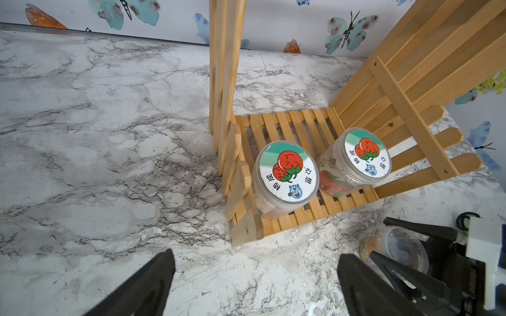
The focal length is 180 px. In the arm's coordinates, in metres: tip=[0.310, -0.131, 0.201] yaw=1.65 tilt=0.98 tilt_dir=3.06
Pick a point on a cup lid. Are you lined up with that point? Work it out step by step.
Cup lid: pixel (287, 168)
Spot straight below the gripper: (224, 262)
Gap right in the picture ≈ 0.059 m
Gap up in the picture ≈ 0.095 m
Picture right, in the arm's axes = (cos(yaw), sin(yaw)) = (cos(1.65), sin(1.65)) = (-0.079, 0.997)
Picture up, in the arm's axes = (-sin(yaw), cos(yaw)) = (-0.997, -0.079)
Move = gap right · picture right + gap up · picture up = 0.059 · (-0.079, 0.997) + 0.095 · (-0.997, -0.079) = (-0.099, 0.051) m
New position = tip + move = (0.310, -0.131) + (-0.099, 0.051) = (0.211, -0.080) m
Length of the move = √((-0.099)² + 0.051²) = 0.111 m
Lined up (within 0.02 m)? 0.111 ≥ 0.02, so no
